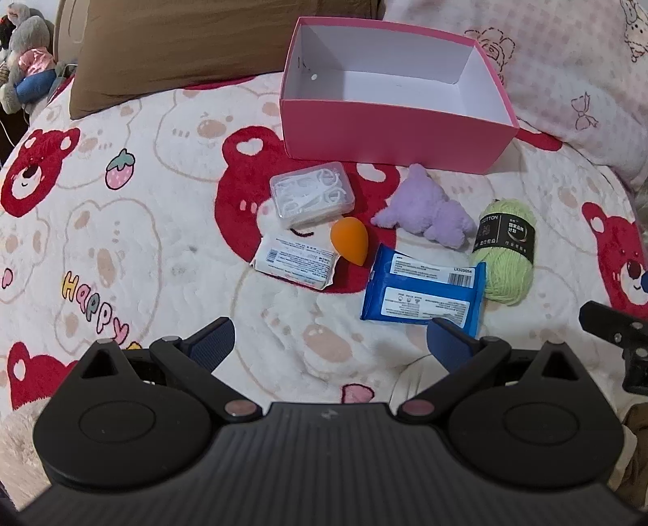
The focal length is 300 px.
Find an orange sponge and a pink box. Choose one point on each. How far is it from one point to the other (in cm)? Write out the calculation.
Orange sponge: at (349, 238), depth ~ 32.5 cm
Pink box: at (369, 90), depth ~ 44.2 cm
Difference across the image ~ 25.2 cm
Depth difference = 44.2 - 32.5 = 11.7 cm
Distance = sqrt(difference across the image**2 + depth difference**2) = sqrt(25.2**2 + 11.7**2) = 27.8 cm
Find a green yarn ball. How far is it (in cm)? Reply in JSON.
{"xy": [509, 271], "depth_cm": 29.2}
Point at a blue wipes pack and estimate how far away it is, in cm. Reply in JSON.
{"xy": [408, 289], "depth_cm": 31.2}
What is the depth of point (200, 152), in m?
0.404
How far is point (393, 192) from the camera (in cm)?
37.8
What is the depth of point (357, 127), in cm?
32.8
